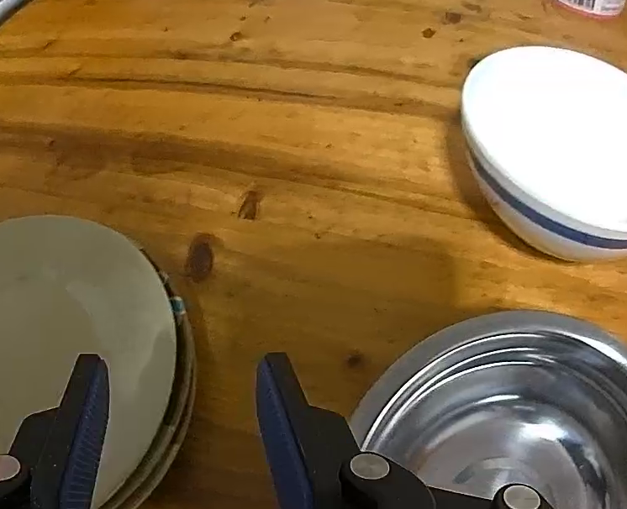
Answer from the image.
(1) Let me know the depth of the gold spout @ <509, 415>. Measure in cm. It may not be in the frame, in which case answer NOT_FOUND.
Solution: NOT_FOUND
(2) Give the depth of pixel <313, 283> relative to the camera. Measure in cm.
Solution: 22.6
(3) Point to the shiny steel bowl. It may not be in the frame, in which case answer NOT_FOUND.
Solution: <524, 446>
(4) Give the 3D distance separating pixel <423, 267> and pixel <234, 88>. Measure in cm.
Solution: 17.0
